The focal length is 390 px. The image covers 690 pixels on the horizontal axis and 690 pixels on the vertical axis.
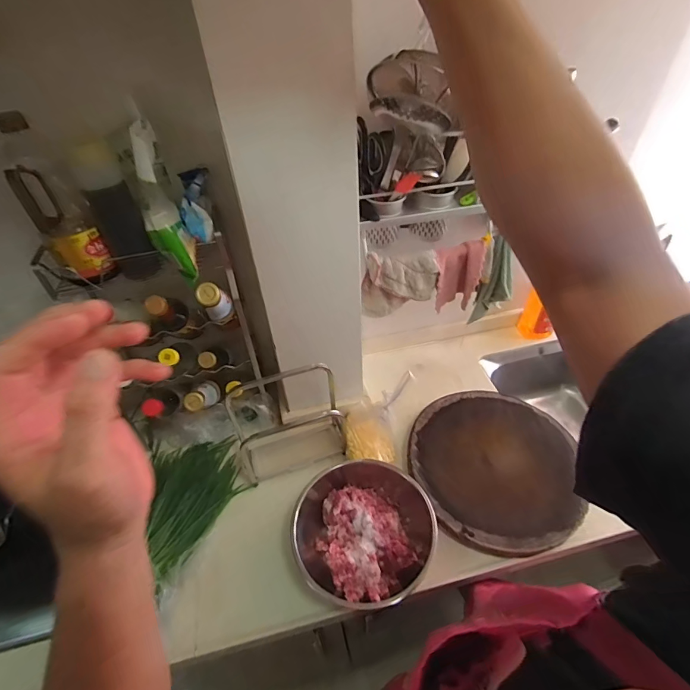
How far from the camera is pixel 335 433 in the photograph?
0.933 metres

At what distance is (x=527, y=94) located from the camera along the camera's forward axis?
0.235 meters

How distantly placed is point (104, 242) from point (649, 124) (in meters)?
1.894

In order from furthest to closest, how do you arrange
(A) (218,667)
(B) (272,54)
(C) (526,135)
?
(A) (218,667)
(B) (272,54)
(C) (526,135)

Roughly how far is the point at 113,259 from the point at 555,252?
2.234ft

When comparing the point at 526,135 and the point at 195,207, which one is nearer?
the point at 526,135

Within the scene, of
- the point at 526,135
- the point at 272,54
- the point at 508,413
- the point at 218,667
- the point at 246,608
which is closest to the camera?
the point at 526,135

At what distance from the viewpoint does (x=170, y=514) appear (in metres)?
0.777

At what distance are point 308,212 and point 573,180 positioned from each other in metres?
0.438

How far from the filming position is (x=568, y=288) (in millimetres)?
289

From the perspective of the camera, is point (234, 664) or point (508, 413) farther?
point (234, 664)

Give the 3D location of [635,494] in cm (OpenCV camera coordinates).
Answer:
(18.5, 9.5, 25.0)

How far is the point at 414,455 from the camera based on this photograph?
85.5 centimetres

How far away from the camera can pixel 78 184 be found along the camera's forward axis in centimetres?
59.5

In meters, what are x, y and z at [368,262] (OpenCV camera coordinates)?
(0.045, -0.160, 0.759)

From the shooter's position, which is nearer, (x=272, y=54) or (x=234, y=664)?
(x=272, y=54)

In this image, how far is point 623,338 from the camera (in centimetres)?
27.8

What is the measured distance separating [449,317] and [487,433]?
383mm

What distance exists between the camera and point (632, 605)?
22.8 centimetres

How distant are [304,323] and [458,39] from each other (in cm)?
56.2

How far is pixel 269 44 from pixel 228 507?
80.7cm

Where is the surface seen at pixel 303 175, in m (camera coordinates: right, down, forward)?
(-0.063, -0.255, 0.590)

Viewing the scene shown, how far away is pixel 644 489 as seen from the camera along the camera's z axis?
0.241m
